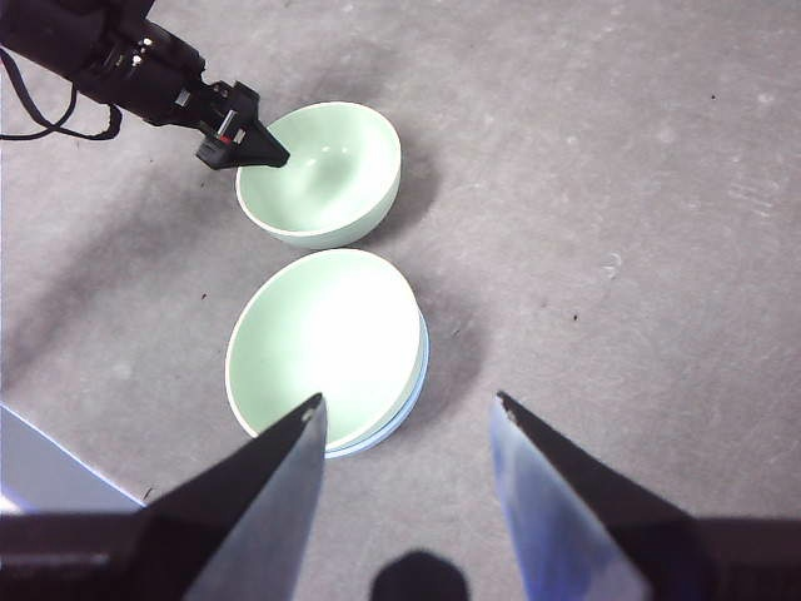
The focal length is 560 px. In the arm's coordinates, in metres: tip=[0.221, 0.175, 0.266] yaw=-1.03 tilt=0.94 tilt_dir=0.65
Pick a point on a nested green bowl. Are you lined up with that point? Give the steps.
Nested green bowl: pixel (326, 344)
Spot straight below the gripper: (465, 558)
Gap right in the picture ≈ -0.094 m
Gap up in the picture ≈ 0.140 m
Picture right, in the arm's axes = (cos(yaw), sin(yaw)) = (cos(-1.03), sin(-1.03)) = (0.515, -0.857)
Picture up, in the arm's axes = (-sin(yaw), cos(yaw)) = (0.857, 0.515)
Move = gap right × picture right + gap up × picture up = -0.094 × (0.515, -0.857) + 0.140 × (0.857, 0.515) = (0.072, 0.153) m
New position = tip + move = (0.221, 0.175) + (0.072, 0.153) = (0.293, 0.328) m
Length of the move = √(0.072² + 0.153²) = 0.169 m
Lined up (within 0.02 m)? 0.169 ≥ 0.02, so no
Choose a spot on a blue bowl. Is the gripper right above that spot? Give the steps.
Blue bowl: pixel (416, 388)
Spot straight below the gripper: (465, 558)
Gap right in the picture ≈ -0.024 m
Gap up in the picture ≈ 0.094 m
Picture right, in the arm's axes = (cos(yaw), sin(yaw)) = (cos(-1.03), sin(-1.03)) = (0.515, -0.857)
Picture up, in the arm's axes = (-sin(yaw), cos(yaw)) = (0.857, 0.515)
Move = gap right × picture right + gap up × picture up = -0.024 × (0.515, -0.857) + 0.094 × (0.857, 0.515) = (0.068, 0.069) m
New position = tip + move = (0.221, 0.175) + (0.068, 0.069) = (0.289, 0.244) m
Length of the move = √(0.068² + 0.069²) = 0.097 m
Lined up (within 0.02 m)? 0.097 ≥ 0.02, so no
